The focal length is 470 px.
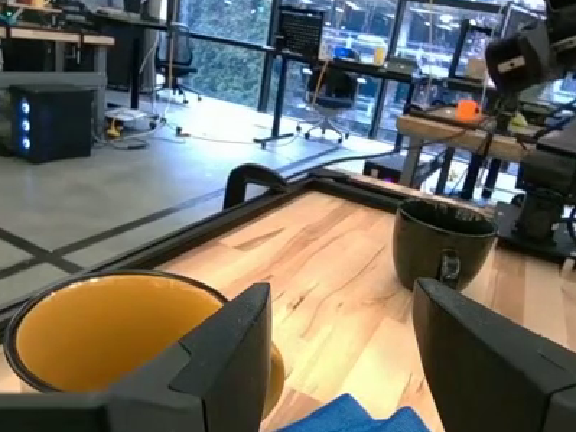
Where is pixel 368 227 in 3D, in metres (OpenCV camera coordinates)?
(0.122, 0.017, 0.704)

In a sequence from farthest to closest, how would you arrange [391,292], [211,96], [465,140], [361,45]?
[211,96] > [361,45] > [465,140] > [391,292]

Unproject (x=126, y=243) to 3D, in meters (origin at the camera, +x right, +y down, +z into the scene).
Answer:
(-0.817, 0.139, 2.378)

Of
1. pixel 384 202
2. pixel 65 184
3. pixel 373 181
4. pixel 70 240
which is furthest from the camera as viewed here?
pixel 65 184

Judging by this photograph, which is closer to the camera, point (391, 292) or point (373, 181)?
point (391, 292)

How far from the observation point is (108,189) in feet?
9.883

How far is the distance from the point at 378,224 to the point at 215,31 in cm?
491.6

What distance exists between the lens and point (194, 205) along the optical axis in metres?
2.982

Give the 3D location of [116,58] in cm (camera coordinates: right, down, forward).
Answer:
(-157.8, -144.6, 432.5)

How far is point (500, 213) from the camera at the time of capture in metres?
0.775

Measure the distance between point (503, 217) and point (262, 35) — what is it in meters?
4.579

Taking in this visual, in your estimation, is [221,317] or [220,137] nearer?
[221,317]

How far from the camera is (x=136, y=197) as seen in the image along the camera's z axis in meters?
2.955

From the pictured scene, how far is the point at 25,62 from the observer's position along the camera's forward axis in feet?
10.995

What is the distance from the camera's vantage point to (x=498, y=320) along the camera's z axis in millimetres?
82

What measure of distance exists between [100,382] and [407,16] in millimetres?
4589

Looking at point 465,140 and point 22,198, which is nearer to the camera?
point 465,140

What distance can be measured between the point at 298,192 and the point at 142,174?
281.3 centimetres

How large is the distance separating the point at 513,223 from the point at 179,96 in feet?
16.941

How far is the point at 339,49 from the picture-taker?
4.362 metres

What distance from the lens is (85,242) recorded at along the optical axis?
2324 mm

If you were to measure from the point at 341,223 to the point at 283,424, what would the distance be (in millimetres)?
416

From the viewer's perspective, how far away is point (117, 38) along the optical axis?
13.921 ft
